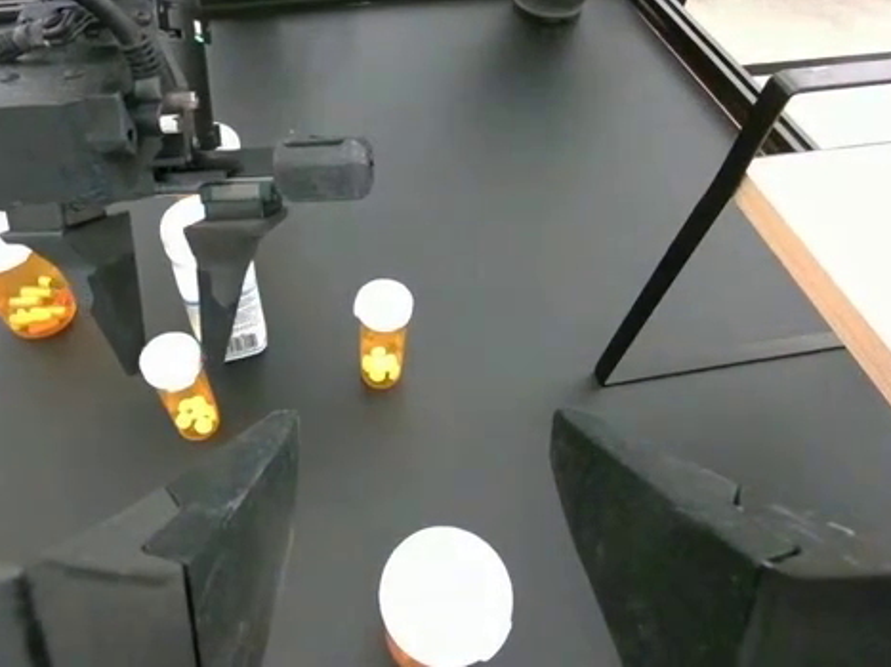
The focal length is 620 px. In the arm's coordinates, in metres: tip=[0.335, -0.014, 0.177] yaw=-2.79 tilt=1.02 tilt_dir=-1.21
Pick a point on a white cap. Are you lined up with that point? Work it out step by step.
White cap: pixel (445, 582)
Going straight down, the gripper lands at: (402, 604)
Gap right in the picture ≈ 0.014 m
Gap up in the picture ≈ 0.007 m
Picture right, in the arm's axes = (cos(yaw), sin(yaw)) = (cos(-2.79), sin(-2.79)) = (-0.939, -0.344)
Picture up, in the arm's axes = (-sin(yaw), cos(yaw)) = (0.344, -0.939)
Move = gap right * picture right + gap up * picture up = 0.014 * (-0.939, -0.344) + 0.007 * (0.344, -0.939) = (-0.011, -0.011) m
New position = tip + move = (0.335, -0.014) + (-0.011, -0.011) = (0.324, -0.025) m
Length of the move = sqrt((-0.011)^2 + (-0.011)^2) = 0.016 m
Lined up (within 0.02 m)? 0.016 < 0.02, so yes
